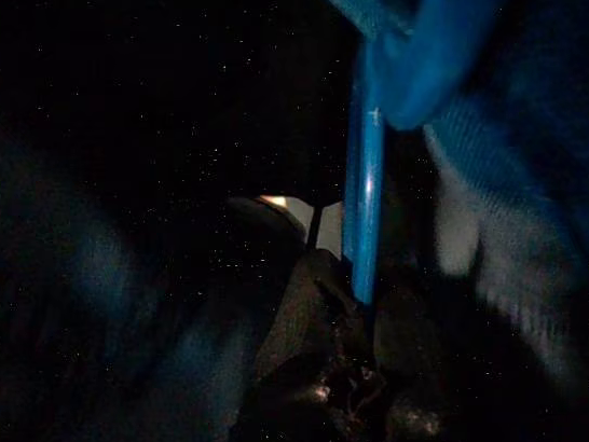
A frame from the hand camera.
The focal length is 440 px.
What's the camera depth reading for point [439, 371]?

6.3 centimeters

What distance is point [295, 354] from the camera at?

6.5 centimeters

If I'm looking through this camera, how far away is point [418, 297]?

8.0 centimeters

